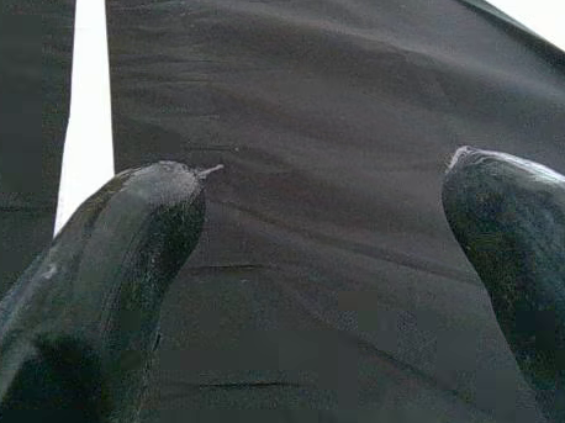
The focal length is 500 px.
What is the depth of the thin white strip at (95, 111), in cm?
31.4
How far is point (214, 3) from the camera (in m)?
0.455
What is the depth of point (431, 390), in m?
0.192
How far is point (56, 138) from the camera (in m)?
0.294
